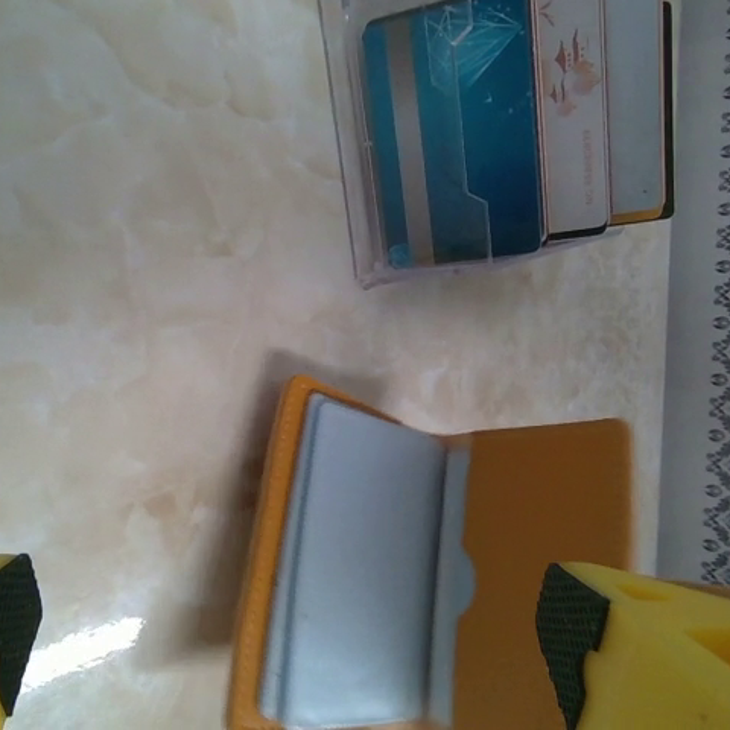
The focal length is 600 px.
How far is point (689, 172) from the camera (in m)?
0.637
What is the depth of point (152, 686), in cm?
16.7
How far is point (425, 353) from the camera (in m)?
0.267
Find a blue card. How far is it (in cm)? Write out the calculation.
Pixel: (450, 82)
Edge pixels: (371, 138), (538, 126)
Apparent span = √((538 - 371)² + (138 - 126)²) = 167 px
Physical span ≈ 5.7 cm
Distance = focal length × physical span / apparent span = 600 × 5.7 / 167 = 20.5 cm
